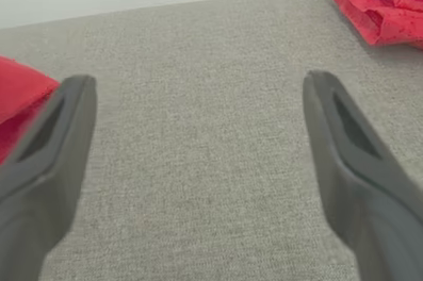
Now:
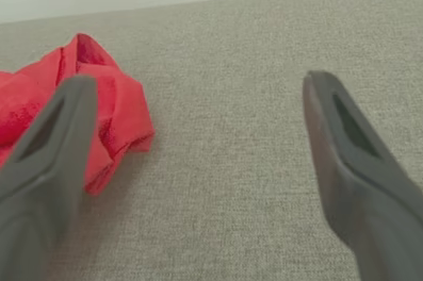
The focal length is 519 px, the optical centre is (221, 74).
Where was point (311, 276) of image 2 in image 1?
[90, 261]
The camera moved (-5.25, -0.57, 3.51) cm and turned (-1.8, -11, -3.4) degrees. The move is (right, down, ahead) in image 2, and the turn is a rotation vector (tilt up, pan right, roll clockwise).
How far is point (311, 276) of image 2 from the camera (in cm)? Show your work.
Match in image 1: (90, 261)
Lens distortion: small
Without the rotation = (90, 261) rotated by (1.8, 11, 3.4) degrees = (183, 233)
Parallax in x = 183 - 311 = -128 px
Pixels from centre = 183 - 221 = -38 px
Depth = (focal length * move right - pixels from centre * move ahead) / parallax = (519 * (-5.25) - (-38) * 3.51) / (-128) = (-2724.75 - (-133.38)) / (-128) = -2591.37 / (-128) = 20.2 cm
